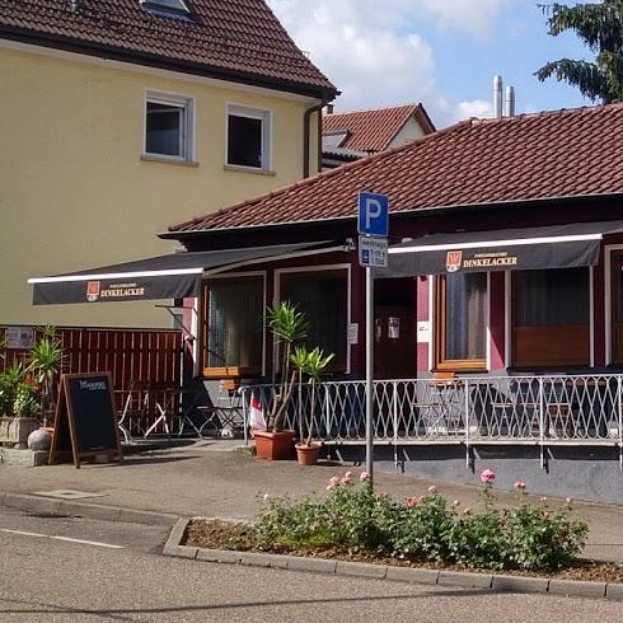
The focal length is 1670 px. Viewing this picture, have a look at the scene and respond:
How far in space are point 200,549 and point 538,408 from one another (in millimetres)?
6514

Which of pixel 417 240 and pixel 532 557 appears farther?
pixel 417 240

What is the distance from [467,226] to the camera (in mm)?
22586

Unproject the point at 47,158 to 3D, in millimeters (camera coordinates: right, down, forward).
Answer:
(-4585, -2659, 28945)

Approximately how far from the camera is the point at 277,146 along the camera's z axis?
32.6m

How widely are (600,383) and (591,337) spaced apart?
142cm

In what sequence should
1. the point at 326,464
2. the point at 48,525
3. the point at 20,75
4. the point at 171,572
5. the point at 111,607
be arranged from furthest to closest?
the point at 20,75 > the point at 326,464 > the point at 48,525 > the point at 171,572 > the point at 111,607

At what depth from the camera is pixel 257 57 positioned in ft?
106

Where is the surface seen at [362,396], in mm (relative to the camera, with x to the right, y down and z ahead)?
(667, 1091, 21761)

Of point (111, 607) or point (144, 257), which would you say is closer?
point (111, 607)

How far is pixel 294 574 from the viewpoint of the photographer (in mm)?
13862

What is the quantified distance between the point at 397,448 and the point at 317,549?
6.22 meters

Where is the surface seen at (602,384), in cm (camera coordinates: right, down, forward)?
(349, 88, 2020)

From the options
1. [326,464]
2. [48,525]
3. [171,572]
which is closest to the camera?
[171,572]

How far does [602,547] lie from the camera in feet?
50.5

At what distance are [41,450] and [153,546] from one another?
19.8 ft

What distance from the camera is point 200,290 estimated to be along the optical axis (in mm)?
24287

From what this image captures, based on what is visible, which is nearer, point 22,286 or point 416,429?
point 416,429

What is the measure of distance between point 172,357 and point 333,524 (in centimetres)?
1131

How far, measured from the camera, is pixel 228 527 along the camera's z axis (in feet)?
52.1

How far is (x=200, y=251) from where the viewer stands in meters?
25.9

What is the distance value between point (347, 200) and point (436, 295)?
85.8 inches

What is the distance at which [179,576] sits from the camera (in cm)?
1325
